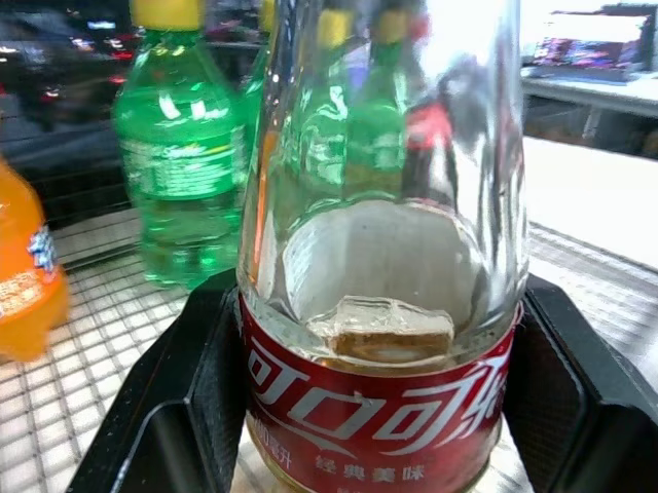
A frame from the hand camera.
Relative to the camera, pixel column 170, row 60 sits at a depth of 189 mm.
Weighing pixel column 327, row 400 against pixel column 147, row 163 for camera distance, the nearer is pixel column 327, row 400.
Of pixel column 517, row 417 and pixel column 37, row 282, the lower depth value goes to pixel column 517, row 417.
